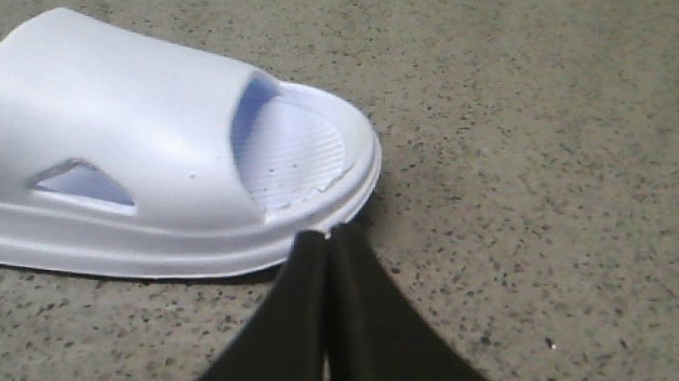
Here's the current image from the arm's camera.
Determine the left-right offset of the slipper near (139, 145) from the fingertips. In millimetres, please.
Left 55 millimetres

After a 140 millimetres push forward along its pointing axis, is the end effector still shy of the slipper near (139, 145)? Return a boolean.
False

